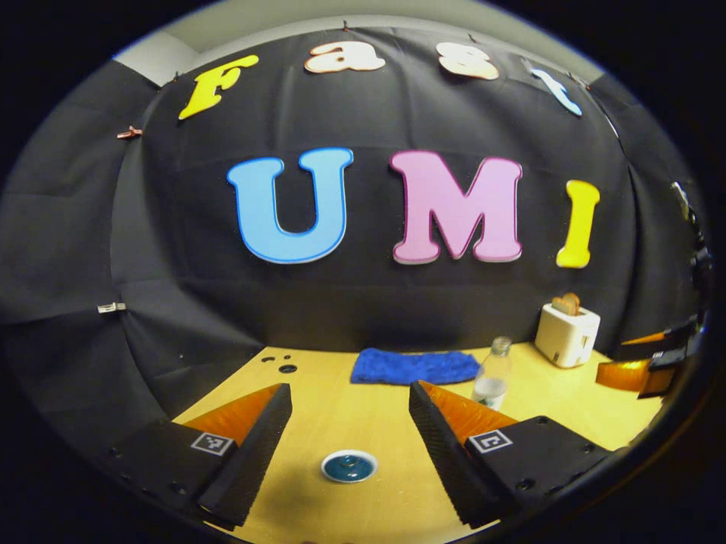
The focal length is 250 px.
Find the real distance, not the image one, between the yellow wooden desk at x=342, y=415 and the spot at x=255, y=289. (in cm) Roughly 45.0 cm.
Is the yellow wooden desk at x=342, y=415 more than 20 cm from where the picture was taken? Yes.
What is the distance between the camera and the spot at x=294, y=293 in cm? Roughly 63.8 cm.
